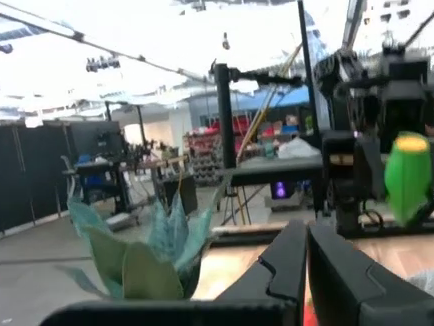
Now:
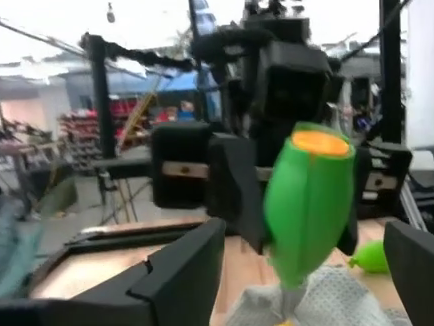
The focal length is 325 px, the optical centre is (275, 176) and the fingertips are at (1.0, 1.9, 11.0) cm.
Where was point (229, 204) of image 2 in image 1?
[366, 177]
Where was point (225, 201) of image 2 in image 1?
[363, 176]
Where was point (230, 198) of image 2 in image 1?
[366, 174]
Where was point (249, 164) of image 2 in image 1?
[377, 154]
